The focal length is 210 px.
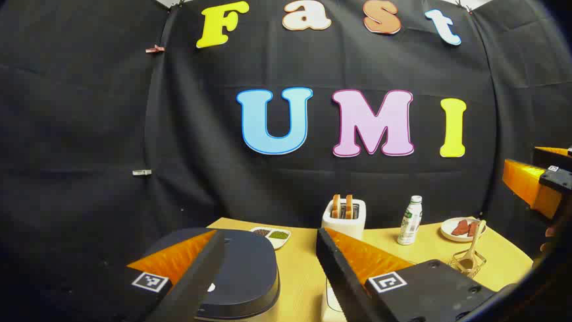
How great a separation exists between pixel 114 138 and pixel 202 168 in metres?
0.44

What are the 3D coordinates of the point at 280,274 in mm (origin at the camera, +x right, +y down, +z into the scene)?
(-9, 362, 512)

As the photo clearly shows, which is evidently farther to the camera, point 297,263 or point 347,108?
point 347,108

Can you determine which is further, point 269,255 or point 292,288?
point 292,288

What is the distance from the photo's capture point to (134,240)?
2.525ft

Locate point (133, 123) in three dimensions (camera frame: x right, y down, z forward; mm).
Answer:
(-729, -180, 800)

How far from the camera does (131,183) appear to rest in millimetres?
801

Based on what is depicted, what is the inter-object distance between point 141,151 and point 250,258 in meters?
0.87

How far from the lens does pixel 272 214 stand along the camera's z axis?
2.961 ft

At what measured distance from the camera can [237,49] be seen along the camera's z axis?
33.59 inches

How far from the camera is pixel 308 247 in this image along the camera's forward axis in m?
0.66

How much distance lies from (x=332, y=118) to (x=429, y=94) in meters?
0.46

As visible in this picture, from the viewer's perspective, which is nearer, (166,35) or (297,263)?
(297,263)

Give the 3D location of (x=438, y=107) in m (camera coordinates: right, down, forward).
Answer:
(0.669, -0.234, 0.709)

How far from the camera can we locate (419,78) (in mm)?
714

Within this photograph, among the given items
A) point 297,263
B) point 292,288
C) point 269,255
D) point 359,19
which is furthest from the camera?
point 359,19

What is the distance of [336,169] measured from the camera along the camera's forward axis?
0.84 m

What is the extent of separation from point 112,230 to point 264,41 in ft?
4.02

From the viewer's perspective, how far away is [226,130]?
0.90 meters

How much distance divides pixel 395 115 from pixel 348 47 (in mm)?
393

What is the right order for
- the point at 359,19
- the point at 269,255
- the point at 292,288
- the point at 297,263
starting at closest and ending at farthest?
the point at 269,255, the point at 292,288, the point at 297,263, the point at 359,19

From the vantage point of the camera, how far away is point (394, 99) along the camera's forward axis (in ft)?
2.47

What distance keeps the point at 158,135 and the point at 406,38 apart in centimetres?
131.2
